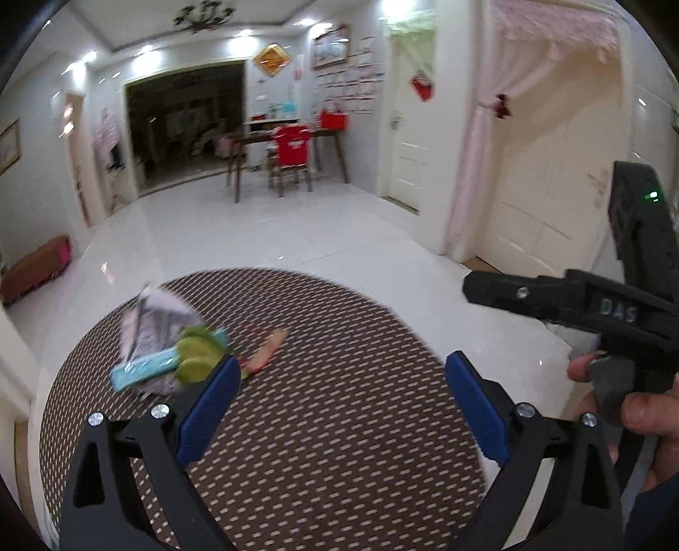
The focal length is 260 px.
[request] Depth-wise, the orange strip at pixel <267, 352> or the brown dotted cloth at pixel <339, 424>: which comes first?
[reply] the brown dotted cloth
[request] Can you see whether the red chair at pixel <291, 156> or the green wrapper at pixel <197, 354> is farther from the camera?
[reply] the red chair
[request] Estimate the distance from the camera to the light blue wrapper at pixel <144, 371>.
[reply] 0.21 metres
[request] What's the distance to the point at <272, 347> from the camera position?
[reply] 0.28 metres
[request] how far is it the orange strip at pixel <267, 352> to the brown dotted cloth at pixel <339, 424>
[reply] 0.11 metres
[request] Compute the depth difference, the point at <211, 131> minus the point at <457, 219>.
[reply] 2.25 metres
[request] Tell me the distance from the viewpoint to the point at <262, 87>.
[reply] 3.33 metres
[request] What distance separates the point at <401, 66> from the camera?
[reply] 1.91 metres
